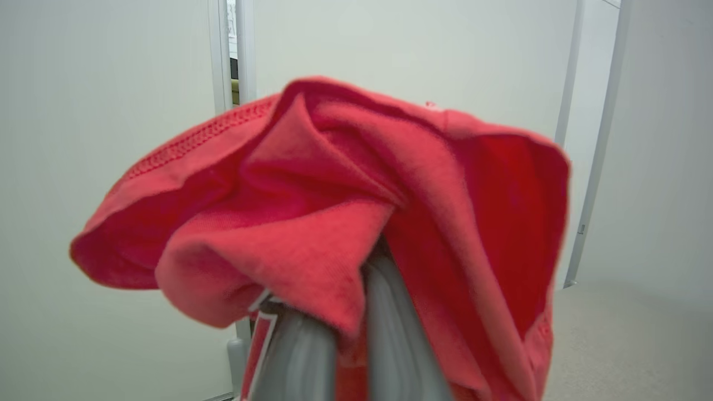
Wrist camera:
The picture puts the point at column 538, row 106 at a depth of 86 cm.
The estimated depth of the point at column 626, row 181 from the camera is 77 cm.
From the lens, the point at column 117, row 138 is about 47 cm away.
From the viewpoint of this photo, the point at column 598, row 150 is 83 cm away.
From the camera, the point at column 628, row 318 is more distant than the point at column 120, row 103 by 11 cm.
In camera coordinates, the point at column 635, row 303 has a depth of 62 cm.
